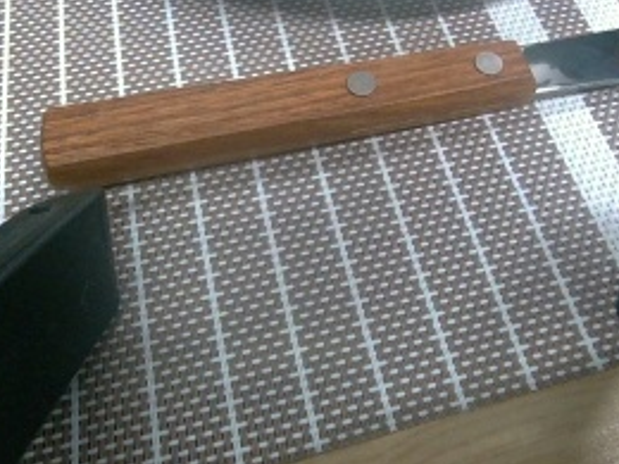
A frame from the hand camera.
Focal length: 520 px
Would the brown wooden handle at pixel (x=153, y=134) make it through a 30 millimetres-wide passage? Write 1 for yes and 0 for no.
1

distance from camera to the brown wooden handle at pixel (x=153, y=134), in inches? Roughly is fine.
About 4 inches.

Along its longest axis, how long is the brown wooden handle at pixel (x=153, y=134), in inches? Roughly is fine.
Around 4 inches long.

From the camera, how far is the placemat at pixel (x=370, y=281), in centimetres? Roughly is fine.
Depth: 10 centimetres.

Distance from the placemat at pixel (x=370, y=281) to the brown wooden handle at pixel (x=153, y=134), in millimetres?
Close to 50 millimetres.

